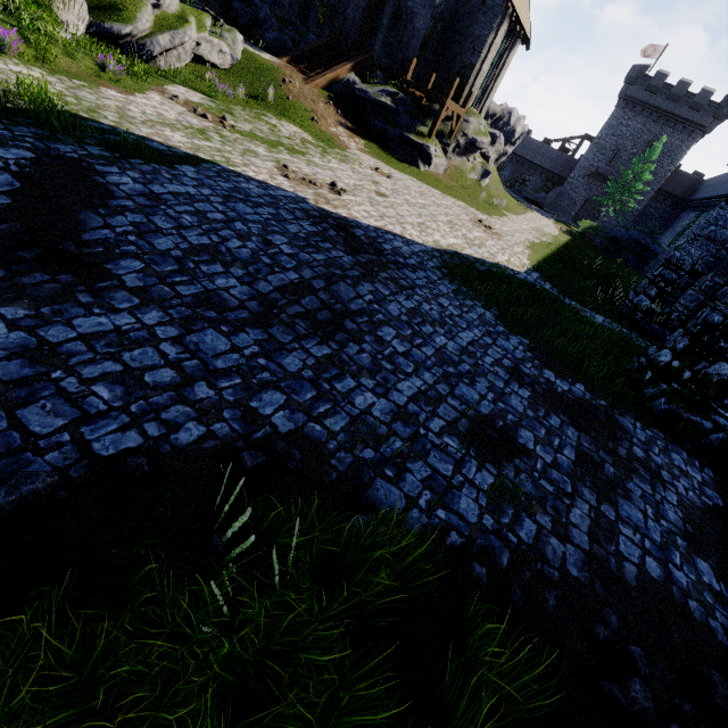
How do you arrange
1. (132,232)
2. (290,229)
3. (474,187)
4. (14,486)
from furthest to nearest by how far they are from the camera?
(474,187) → (290,229) → (132,232) → (14,486)

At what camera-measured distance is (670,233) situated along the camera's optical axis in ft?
142

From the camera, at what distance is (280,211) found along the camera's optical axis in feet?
25.8

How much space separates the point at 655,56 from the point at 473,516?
67.9 meters

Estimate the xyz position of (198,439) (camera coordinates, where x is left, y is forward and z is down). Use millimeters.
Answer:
(1537, 3381, 703)

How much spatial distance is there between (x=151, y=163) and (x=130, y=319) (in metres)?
4.65

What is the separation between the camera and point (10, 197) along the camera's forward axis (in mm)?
4922

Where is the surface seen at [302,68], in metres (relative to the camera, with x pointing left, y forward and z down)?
(3.63, 21.33, -17.30)

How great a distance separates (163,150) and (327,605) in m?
9.11

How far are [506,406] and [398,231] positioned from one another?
6.45 metres

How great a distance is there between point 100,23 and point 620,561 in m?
21.1

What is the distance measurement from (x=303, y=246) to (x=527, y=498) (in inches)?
227

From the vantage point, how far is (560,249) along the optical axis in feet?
70.5

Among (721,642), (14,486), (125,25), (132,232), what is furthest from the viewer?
(125,25)

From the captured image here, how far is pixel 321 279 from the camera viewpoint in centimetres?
647

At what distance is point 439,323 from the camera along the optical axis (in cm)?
750

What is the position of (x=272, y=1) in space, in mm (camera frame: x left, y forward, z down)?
(7366, 29281, -29144)

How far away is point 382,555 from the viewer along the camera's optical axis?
314cm

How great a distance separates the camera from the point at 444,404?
17.8ft

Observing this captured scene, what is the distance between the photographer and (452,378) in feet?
20.0

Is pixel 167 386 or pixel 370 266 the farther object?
pixel 370 266

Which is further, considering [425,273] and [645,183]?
[645,183]

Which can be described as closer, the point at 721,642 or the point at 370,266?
the point at 721,642
